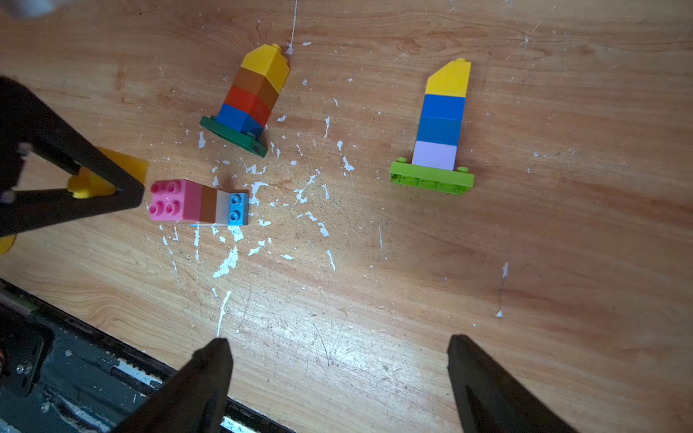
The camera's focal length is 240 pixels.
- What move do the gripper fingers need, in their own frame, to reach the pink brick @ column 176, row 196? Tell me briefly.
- 135 millimetres to the left, 9 millimetres up and 120 millimetres forward from the fingertips.
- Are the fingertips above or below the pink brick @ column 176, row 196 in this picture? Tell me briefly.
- In the picture, the fingertips are below the pink brick @ column 176, row 196.
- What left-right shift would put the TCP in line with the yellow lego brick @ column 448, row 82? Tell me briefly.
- 89 millimetres to the right.
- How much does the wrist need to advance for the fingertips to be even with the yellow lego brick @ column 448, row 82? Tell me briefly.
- Something like 163 millimetres.
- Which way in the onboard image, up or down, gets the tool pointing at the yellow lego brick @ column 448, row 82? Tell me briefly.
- Looks like up.
